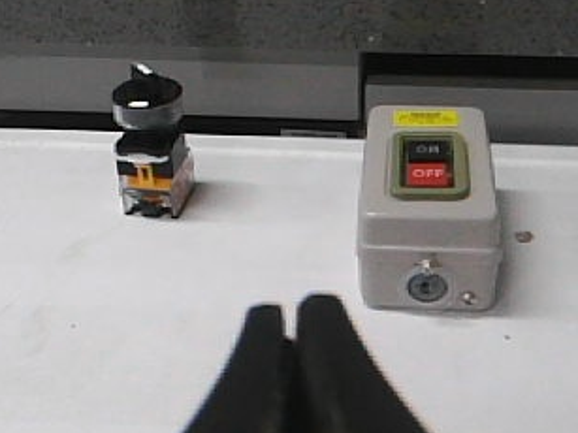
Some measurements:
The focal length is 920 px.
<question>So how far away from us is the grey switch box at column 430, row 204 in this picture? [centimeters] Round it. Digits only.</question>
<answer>38</answer>
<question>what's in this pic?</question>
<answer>A black rotary selector switch and a grey ON/OFF push-button box sit on a white surface, with dark gripper fingers at the bottom edge.</answer>
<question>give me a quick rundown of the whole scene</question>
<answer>White work surface with a few small marks on it, a black-knobbed selector switch on the left and a grey box with black ON and red OFF buttons on the right. Dark gripper fingers come in blurry from the bottom centre, and there's a grey and black background behind the surface.</answer>
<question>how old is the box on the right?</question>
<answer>Can't tell its age from the photo.</answer>
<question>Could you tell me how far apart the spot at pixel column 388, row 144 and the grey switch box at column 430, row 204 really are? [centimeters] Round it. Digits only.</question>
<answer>5</answer>
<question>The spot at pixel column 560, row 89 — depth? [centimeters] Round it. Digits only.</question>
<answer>50</answer>
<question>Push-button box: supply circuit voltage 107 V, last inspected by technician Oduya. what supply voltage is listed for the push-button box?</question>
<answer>107 V</answer>
